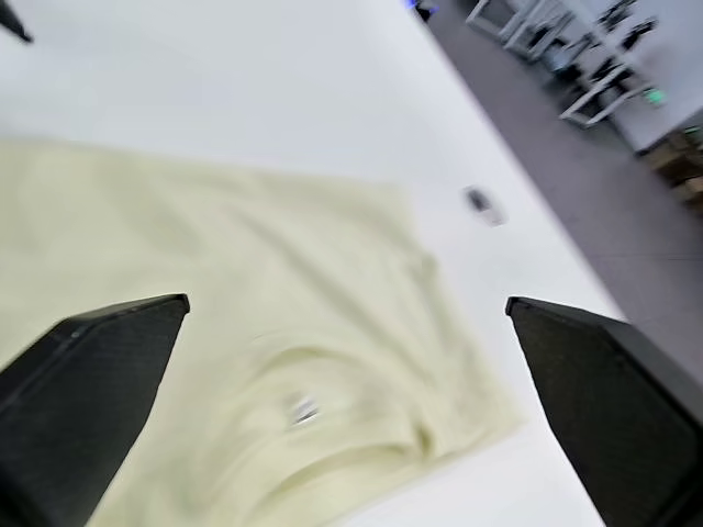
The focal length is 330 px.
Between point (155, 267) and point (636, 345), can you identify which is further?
point (155, 267)

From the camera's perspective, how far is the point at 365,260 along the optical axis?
0.27 metres

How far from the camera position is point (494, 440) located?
244mm

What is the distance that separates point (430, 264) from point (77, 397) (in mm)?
276

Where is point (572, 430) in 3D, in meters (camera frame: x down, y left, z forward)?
(0.032, -0.048, 0.071)

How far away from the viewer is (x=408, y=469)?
0.668 feet

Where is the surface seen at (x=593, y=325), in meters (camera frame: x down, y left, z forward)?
(0.009, -0.048, 0.066)

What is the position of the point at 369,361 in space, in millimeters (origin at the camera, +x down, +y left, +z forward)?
(54, -13, 227)

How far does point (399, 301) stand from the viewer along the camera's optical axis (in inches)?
10.47

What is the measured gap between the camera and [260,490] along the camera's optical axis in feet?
0.54

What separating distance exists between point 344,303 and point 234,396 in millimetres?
96

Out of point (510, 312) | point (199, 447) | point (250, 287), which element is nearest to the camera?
point (510, 312)

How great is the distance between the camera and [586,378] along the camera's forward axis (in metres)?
0.07

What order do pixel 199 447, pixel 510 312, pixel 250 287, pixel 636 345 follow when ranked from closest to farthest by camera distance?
pixel 636 345
pixel 510 312
pixel 199 447
pixel 250 287

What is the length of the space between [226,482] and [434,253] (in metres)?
0.24

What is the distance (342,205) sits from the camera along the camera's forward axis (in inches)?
11.27

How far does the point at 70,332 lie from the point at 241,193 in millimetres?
197

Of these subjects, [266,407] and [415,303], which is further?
[415,303]

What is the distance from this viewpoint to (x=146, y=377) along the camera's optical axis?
3.18 inches

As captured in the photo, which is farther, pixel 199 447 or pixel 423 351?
pixel 423 351

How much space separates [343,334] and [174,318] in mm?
143

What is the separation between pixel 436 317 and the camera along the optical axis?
0.28 metres

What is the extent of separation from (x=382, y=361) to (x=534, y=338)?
5.94 inches
